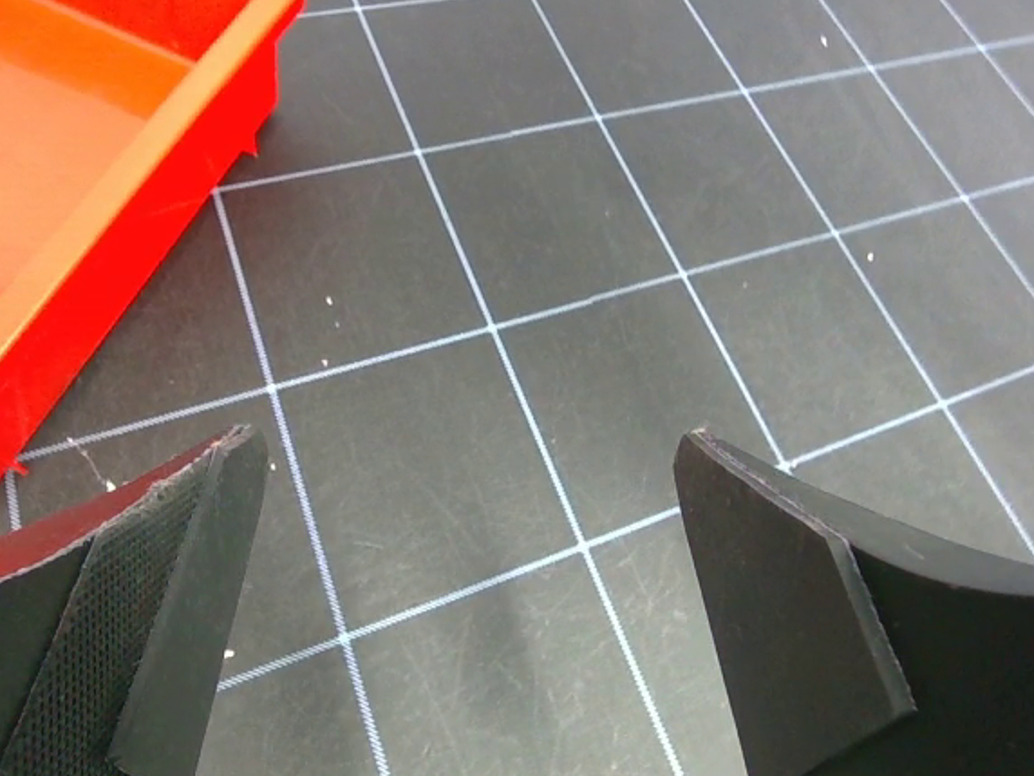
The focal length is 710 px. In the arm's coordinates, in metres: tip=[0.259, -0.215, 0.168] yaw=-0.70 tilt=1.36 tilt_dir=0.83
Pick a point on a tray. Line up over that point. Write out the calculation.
Tray: at (105, 217)
Where the gripper would land: (407, 587)
Gap right in the image ≈ -0.114 m
Gap up in the image ≈ 0.103 m
Image right, in the arm's axes = (cos(yaw), sin(yaw)) = (cos(-0.70), sin(-0.70)) = (0.765, -0.644)
Image up, in the arm's axes = (-sin(yaw), cos(yaw)) = (0.644, 0.765)
Move = gap right · image right + gap up · image up = -0.114 · (0.765, -0.644) + 0.103 · (0.644, 0.765) = (-0.021, 0.152) m
Goal = tip + move = (0.259, -0.215) + (-0.021, 0.152) = (0.238, -0.063) m
Length of the move = √((-0.021)² + 0.152²) = 0.153 m
Already lined up (within 0.02 m)? 0.153 ≥ 0.02, so no
